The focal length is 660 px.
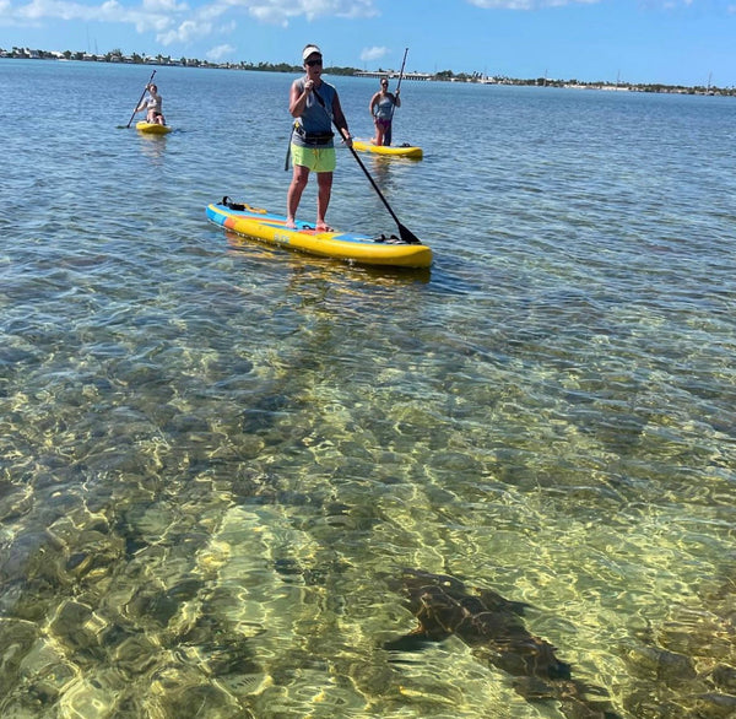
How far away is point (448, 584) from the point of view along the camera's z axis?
13.9 ft

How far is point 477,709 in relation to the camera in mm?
3391

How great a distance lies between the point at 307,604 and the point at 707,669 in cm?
230

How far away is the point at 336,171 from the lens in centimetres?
2238

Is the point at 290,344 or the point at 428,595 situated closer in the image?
the point at 428,595

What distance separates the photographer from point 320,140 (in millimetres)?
10773

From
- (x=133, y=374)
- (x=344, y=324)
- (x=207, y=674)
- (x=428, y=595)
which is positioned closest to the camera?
(x=207, y=674)

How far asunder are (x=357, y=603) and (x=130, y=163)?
20039 mm

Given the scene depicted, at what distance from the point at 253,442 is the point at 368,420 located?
3.65 feet

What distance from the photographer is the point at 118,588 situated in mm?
4066

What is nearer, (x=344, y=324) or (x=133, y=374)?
(x=133, y=374)

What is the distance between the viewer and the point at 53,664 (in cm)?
352

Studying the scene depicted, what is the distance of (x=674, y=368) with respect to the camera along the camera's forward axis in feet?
24.7

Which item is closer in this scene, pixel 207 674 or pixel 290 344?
pixel 207 674

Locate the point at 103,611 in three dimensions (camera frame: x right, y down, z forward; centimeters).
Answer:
(-156, 148, 388)

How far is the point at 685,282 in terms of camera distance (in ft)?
35.7

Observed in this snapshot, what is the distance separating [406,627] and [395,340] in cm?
456

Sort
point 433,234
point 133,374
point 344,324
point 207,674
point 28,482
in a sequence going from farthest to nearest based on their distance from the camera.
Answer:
point 433,234 → point 344,324 → point 133,374 → point 28,482 → point 207,674

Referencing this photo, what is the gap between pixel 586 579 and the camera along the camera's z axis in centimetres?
434

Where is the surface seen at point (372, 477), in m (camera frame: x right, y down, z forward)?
(0.03, 0.96, 5.33)

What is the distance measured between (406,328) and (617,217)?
9808mm

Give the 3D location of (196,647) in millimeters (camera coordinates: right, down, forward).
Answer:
(-955, 1605, 3674)

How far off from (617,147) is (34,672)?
3696 cm
